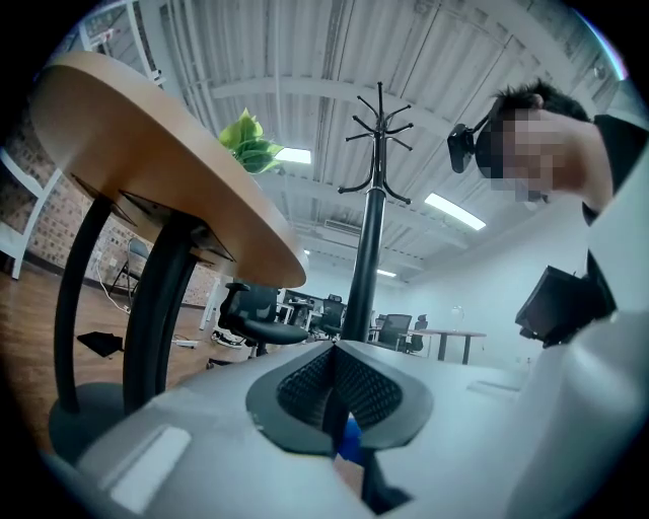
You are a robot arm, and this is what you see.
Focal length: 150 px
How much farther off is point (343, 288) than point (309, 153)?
12.0 ft.

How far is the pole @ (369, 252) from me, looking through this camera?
1.0 ft.

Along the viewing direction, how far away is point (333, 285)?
17.3 ft.

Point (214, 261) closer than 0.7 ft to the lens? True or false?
False.

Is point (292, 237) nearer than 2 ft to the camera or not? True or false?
True.

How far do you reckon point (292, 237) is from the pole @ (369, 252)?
0.6 ft.

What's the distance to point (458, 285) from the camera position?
9.7 ft.

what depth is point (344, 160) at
7.3 ft.

